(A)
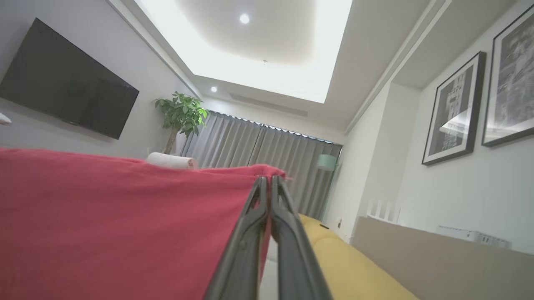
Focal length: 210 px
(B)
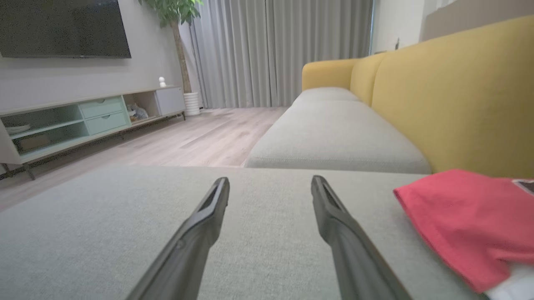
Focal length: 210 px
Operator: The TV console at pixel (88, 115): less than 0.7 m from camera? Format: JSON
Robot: {"answer": false}
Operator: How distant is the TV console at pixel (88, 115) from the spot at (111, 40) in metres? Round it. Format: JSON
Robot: {"answer_m": 1.0}
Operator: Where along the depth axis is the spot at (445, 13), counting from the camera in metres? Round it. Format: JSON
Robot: {"answer_m": 1.1}
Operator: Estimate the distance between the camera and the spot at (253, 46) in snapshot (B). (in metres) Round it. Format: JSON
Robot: {"answer_m": 3.4}
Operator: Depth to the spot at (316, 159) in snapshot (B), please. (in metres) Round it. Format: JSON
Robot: {"answer_m": 0.6}
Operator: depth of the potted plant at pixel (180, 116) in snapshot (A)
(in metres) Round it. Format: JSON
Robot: {"answer_m": 3.2}
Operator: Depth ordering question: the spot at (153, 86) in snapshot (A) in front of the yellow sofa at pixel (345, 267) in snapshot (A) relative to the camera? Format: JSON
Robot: {"answer": false}
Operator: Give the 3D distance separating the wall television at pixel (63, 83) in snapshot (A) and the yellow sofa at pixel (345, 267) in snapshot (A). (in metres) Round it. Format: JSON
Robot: {"answer_m": 2.7}
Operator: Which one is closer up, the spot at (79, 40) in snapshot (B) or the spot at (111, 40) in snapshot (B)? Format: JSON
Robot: {"answer": "spot at (79, 40) in snapshot (B)"}
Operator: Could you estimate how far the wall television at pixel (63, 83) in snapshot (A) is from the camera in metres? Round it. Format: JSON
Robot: {"answer_m": 1.8}
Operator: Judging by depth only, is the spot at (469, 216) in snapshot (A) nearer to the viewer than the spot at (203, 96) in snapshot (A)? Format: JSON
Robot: {"answer": true}
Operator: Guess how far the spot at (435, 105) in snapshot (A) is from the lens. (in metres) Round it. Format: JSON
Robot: {"answer_m": 1.4}
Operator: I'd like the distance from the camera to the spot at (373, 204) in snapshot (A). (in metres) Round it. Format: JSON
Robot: {"answer_m": 1.7}
